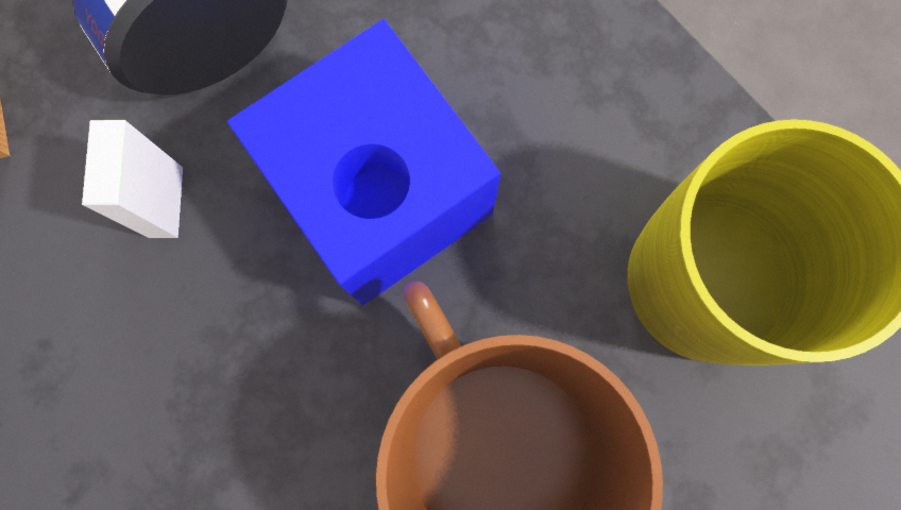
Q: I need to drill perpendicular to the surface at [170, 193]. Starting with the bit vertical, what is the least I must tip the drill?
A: 90°
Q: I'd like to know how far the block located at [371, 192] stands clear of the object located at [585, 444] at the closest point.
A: 1.2 cm
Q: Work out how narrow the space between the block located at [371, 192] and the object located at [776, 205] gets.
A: 6.3 cm
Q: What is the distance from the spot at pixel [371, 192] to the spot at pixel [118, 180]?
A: 9.9 cm
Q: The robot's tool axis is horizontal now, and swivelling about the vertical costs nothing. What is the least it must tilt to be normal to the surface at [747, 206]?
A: 5°
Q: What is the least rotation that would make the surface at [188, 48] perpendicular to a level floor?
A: 0°
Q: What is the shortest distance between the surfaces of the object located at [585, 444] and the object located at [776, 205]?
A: 3.6 cm
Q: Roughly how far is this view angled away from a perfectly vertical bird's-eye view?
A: 11°
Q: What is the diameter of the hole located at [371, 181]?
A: 3.0 cm
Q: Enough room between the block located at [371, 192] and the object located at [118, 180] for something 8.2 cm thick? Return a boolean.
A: false
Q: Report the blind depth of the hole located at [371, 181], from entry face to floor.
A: 3.1 cm
